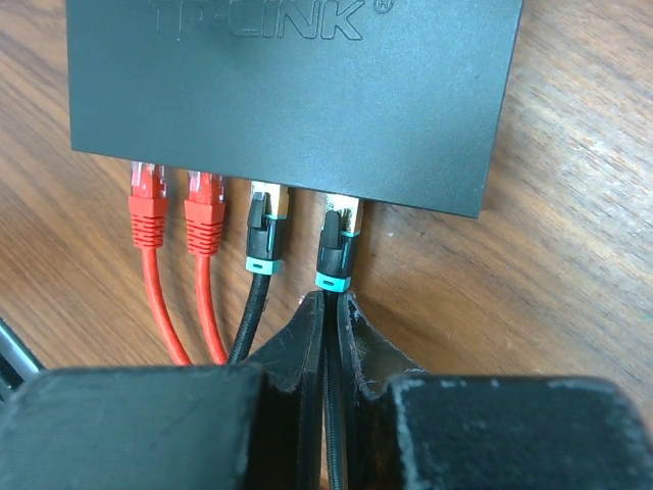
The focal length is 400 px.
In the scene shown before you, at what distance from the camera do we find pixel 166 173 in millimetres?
177

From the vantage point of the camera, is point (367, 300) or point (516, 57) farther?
point (367, 300)

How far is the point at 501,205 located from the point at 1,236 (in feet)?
0.87

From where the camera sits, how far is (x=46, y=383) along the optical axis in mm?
33

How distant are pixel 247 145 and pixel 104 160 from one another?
102 millimetres

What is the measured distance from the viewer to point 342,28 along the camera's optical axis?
11.2 centimetres

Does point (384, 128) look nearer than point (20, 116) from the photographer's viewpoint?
Yes

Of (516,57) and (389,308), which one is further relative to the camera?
(389,308)

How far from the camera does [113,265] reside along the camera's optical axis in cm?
20.0

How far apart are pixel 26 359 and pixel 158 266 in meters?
0.13

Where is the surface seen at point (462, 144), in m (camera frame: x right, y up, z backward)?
(0.034, 0.029, -0.107)

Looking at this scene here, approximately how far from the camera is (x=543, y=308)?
13.0cm

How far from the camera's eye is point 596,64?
0.371 ft

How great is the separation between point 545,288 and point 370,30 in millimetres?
95

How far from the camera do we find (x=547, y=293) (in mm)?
129

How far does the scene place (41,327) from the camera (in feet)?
0.76

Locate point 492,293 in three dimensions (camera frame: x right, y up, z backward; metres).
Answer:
(0.053, -0.014, -0.135)

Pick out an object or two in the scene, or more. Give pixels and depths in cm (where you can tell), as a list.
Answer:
- switch port (344, 192): 12.1 cm
- black cable (328, 357)
